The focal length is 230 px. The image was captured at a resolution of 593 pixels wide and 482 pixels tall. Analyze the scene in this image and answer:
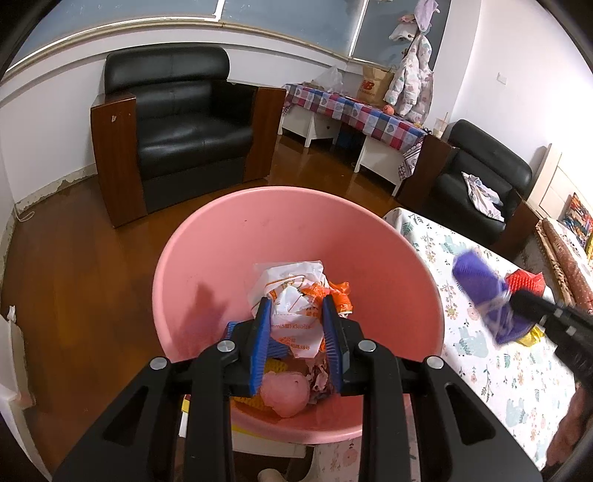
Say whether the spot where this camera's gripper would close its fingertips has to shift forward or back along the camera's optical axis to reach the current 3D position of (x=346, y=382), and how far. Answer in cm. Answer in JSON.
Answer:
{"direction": "back", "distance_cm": 6.6}

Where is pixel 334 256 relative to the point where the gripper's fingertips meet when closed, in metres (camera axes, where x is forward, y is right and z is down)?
(0.126, 0.043, -0.022)

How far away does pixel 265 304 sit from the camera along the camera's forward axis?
0.11 m

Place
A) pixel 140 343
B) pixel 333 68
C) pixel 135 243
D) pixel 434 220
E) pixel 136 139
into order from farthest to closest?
pixel 333 68, pixel 434 220, pixel 135 243, pixel 136 139, pixel 140 343

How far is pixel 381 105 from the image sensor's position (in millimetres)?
1474

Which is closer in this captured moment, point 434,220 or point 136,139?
point 136,139

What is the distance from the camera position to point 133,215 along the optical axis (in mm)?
786

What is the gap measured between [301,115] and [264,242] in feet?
6.07

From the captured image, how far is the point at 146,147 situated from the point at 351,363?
927 mm

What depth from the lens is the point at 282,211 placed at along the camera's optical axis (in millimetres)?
237

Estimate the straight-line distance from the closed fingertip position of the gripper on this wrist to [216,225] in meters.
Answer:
0.11

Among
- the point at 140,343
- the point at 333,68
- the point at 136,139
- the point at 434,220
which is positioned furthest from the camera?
the point at 333,68

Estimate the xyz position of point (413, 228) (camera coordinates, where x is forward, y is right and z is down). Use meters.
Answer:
(0.286, 0.160, -0.022)

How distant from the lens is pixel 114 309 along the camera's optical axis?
536mm

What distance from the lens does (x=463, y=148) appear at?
1311 mm

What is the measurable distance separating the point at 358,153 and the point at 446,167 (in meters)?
1.01

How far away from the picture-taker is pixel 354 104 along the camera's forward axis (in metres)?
1.36

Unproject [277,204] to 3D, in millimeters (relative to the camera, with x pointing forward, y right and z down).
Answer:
(232, -21, -41)

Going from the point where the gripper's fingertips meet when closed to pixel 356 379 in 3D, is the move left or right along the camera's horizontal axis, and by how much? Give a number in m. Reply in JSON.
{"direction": "right", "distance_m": 0.020}

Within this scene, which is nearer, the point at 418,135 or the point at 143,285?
the point at 143,285

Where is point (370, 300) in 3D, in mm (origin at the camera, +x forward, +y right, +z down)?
(237, 80, 61)

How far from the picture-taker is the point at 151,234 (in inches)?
31.10

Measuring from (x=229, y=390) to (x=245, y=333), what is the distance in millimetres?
31

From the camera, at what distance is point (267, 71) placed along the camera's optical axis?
145.0 cm

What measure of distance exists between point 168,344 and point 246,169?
1.12m

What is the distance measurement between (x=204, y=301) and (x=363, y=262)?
0.17 metres

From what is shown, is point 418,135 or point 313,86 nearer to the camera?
point 418,135
